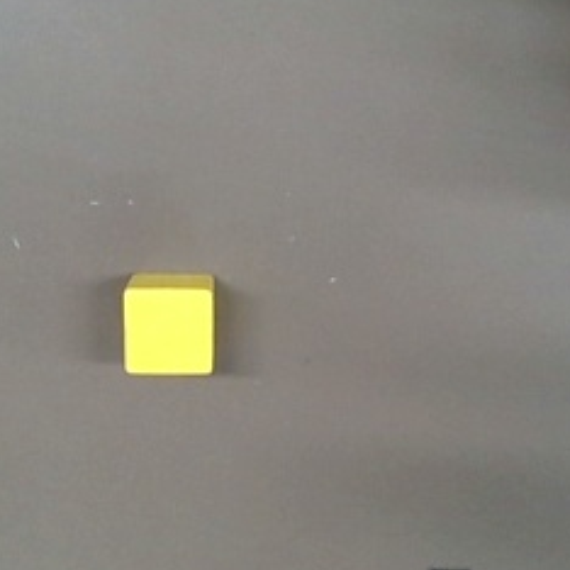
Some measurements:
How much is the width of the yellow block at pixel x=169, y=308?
0.049 m
